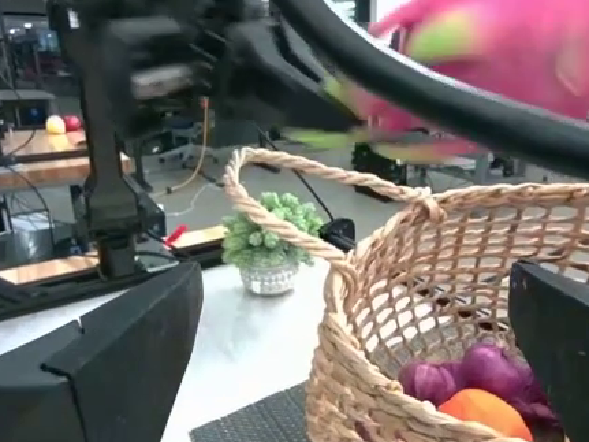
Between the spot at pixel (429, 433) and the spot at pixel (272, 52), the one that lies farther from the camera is the spot at pixel (272, 52).
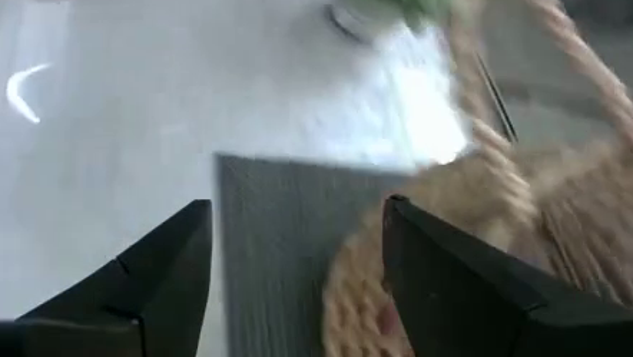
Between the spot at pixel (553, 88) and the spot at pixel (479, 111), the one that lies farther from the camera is the spot at pixel (553, 88).
